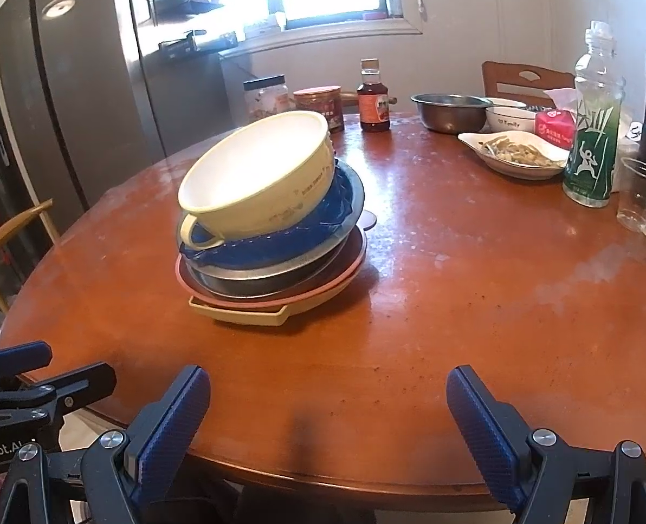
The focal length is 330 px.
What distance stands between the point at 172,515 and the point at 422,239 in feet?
1.397

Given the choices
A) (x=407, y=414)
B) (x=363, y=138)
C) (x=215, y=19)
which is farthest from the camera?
(x=215, y=19)

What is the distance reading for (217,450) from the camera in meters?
0.159

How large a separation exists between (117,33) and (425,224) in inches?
42.92

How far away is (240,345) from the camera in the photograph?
22.4 centimetres

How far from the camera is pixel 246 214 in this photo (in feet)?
0.609

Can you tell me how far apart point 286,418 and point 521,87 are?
55.26 inches

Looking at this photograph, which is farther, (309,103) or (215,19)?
(215,19)

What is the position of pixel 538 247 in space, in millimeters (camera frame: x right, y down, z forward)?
(202, -16, 266)

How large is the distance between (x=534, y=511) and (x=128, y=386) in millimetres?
247

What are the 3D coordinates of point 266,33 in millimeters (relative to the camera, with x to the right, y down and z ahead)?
(-266, -1056, 1262)

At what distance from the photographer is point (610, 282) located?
0.211 meters

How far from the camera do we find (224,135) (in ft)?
2.706

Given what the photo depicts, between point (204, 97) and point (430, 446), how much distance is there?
1.463 metres

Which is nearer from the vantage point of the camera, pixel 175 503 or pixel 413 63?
pixel 175 503

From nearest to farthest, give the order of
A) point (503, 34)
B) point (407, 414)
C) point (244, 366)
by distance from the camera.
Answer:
point (407, 414) → point (244, 366) → point (503, 34)

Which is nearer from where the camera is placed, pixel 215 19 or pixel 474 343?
pixel 474 343

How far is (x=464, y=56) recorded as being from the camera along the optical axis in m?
1.168

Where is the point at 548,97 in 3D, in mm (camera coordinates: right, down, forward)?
(893, -674, 994)

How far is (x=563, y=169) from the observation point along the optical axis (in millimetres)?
348

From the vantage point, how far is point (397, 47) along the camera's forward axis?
1216 mm

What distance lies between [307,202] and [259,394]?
0.120 metres

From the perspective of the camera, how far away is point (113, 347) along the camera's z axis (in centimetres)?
23.5
